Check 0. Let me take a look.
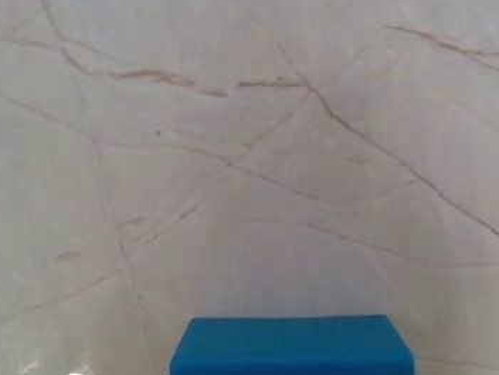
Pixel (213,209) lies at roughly 3.4 inches from the camera.
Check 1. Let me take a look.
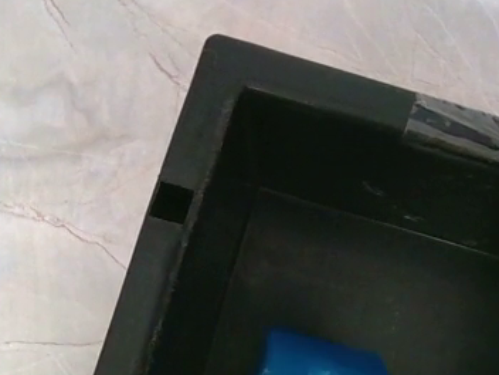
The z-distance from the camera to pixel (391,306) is 6.8 inches.
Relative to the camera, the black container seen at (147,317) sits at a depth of 4.0 inches.
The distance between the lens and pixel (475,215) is 5.6 inches.
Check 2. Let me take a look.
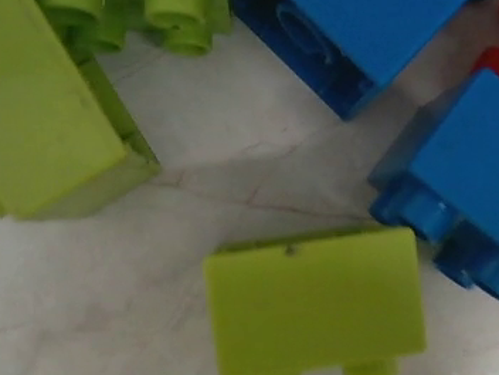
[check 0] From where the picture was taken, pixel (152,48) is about 3.4 inches away.
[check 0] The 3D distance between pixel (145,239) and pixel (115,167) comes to 0.5 inches.
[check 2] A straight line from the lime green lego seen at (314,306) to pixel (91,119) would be 1.6 inches long.
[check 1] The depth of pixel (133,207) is 7.3 inches.
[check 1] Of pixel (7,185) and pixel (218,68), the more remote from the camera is pixel (7,185).
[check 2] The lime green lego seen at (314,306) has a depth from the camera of 3.1 inches.
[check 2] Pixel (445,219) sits 3.3 inches from the camera.
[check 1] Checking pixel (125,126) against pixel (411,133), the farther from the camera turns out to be pixel (125,126).
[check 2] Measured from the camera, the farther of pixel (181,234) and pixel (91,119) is pixel (181,234).
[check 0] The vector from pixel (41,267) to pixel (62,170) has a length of 0.6 inches.
